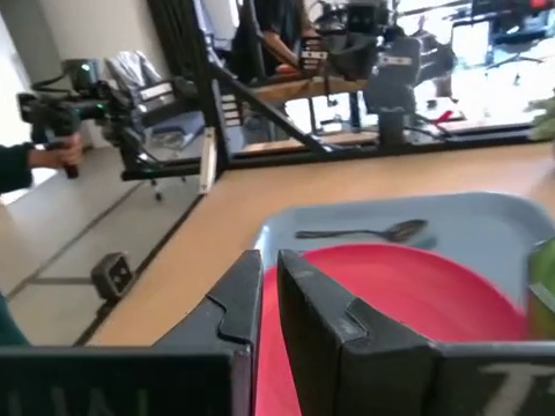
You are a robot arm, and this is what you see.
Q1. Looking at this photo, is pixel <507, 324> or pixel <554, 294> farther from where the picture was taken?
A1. pixel <507, 324>

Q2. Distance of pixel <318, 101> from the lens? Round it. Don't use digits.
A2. two hundred nineteen centimetres

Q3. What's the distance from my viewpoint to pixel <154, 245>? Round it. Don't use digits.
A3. sixty-one centimetres

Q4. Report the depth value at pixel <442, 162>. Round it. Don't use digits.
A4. seventy-four centimetres

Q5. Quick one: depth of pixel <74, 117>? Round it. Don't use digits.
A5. sixty-seven centimetres

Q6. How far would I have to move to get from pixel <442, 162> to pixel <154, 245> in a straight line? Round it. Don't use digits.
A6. fifty-five centimetres

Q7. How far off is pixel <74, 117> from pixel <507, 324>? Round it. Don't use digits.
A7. seventy-one centimetres

